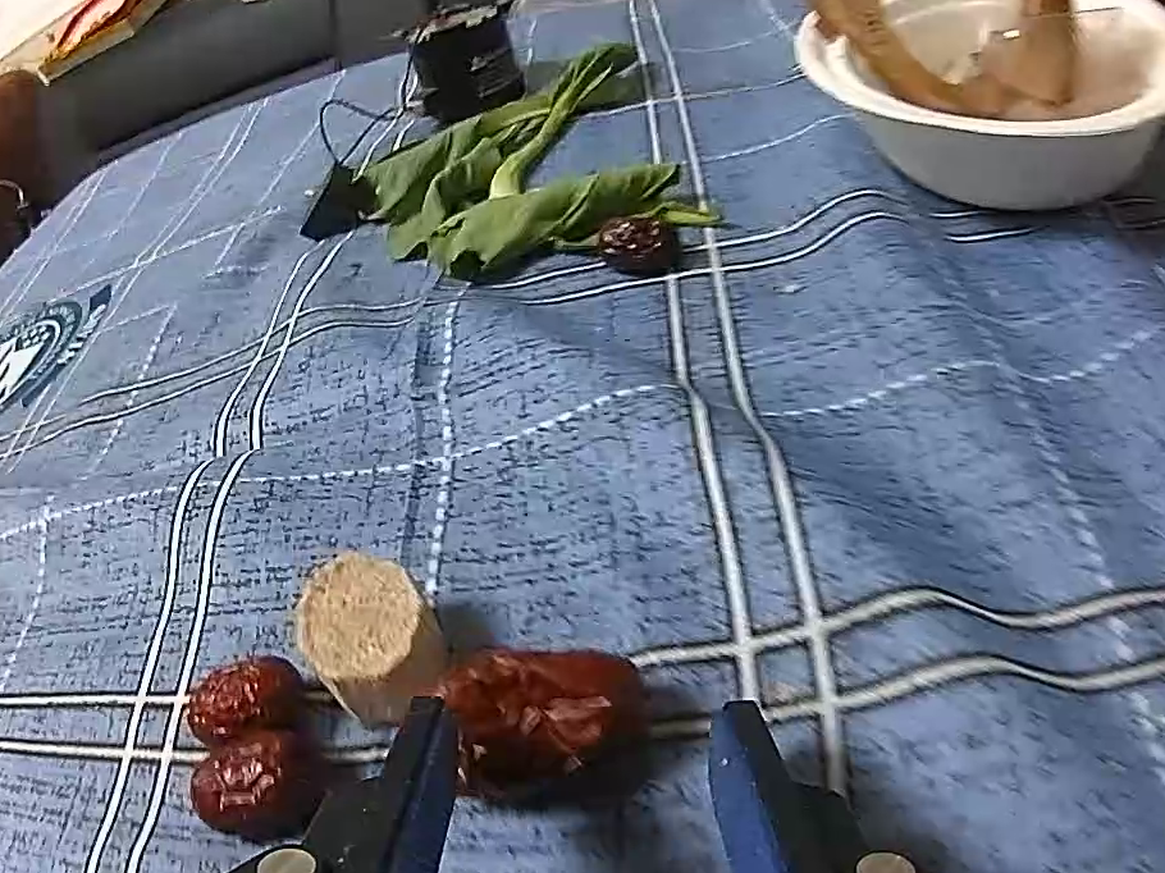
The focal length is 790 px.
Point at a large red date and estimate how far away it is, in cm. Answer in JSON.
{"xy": [546, 721], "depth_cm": 12.9}
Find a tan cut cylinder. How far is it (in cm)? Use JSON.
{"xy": [366, 638], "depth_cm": 15.4}
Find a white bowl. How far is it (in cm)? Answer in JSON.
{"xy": [1000, 132], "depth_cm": 17.6}
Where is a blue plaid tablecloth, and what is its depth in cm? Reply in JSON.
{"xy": [974, 426], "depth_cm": 16.6}
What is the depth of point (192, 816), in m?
0.157
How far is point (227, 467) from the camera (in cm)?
22.8
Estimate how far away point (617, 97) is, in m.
0.352
